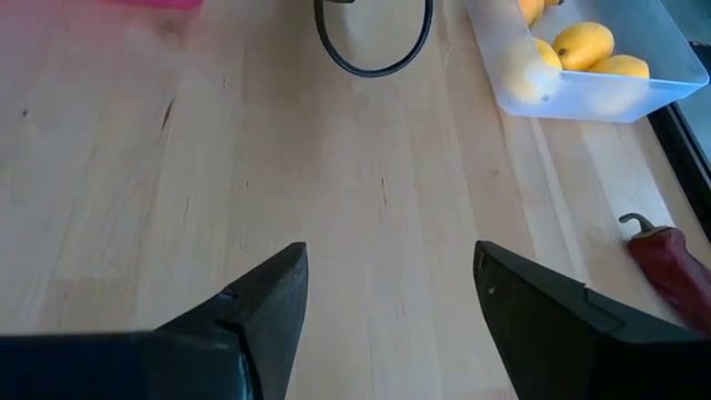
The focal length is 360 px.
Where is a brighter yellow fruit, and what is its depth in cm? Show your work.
Position in the image: (583, 45)
Endpoints: (574, 24), (594, 64)
Size in pixels = √((594 - 574)² + (64 - 24)²) = 45 px
Actual size ≈ 4.6 cm
Depth = focal length × actual size / size in pixels = 360 × 4.6 / 45 = 36.8 cm
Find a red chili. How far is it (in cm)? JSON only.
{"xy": [678, 276], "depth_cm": 27.7}
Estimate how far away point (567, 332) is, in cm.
6.5
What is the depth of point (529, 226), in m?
0.297
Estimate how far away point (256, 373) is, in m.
0.067
